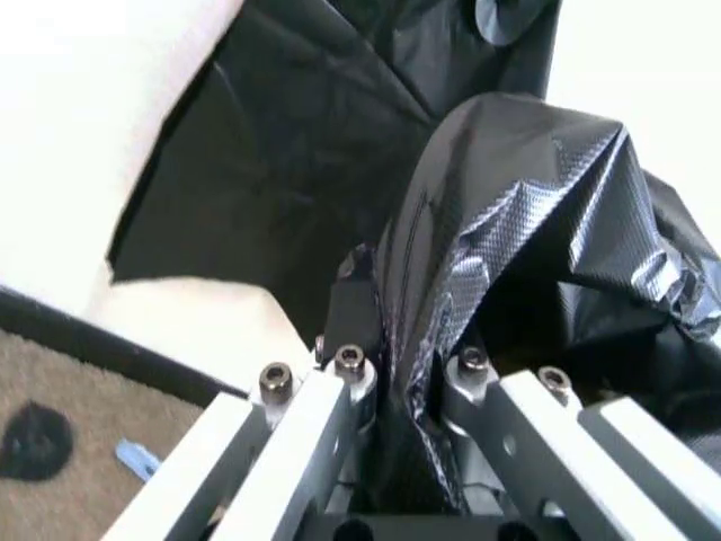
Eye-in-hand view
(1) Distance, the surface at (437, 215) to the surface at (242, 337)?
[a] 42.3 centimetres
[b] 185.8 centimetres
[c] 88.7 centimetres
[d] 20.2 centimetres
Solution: a
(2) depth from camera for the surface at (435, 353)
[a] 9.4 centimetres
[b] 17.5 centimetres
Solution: a
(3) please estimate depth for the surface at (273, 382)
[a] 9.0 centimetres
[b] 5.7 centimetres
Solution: a
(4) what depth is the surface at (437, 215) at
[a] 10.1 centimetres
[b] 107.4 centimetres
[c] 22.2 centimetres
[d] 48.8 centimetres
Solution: a
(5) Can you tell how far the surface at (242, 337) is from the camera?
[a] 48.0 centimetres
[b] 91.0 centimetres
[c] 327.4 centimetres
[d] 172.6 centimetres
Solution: a
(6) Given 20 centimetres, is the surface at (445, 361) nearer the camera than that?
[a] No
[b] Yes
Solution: b
